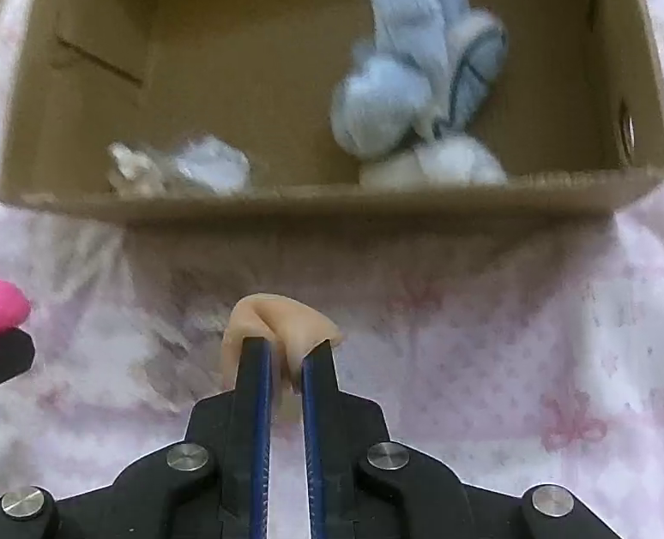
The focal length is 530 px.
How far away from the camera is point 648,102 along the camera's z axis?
14.2cm

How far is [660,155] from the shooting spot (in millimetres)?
137

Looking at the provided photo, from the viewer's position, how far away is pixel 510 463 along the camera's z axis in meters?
0.18

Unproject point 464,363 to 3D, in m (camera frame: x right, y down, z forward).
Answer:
(0.054, 0.039, 0.210)

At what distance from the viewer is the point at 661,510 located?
15.1cm

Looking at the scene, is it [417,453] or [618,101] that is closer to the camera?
[417,453]

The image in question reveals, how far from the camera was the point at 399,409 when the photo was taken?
0.696 feet

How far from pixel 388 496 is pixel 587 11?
24.3 cm

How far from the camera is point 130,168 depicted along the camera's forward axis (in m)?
0.26

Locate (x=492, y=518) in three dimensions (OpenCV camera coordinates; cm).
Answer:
(2.6, 3.9, 7.4)

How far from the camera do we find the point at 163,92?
1.032ft

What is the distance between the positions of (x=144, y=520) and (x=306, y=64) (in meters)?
0.26

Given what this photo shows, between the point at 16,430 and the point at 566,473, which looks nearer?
the point at 566,473

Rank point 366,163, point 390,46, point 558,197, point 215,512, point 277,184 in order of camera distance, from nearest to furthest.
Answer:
point 215,512
point 558,197
point 390,46
point 366,163
point 277,184

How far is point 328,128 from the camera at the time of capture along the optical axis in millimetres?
272

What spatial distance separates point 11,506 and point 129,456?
191mm

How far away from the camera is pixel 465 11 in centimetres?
21.5

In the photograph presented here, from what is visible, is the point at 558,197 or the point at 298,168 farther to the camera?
the point at 298,168

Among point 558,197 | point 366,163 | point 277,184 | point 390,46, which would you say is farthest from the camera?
point 277,184

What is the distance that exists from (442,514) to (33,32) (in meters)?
0.29

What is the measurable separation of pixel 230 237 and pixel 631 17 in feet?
0.71

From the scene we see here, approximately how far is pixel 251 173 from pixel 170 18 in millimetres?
141

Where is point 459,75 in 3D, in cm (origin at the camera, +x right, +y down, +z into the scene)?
(5.6, -8.2, 21.3)
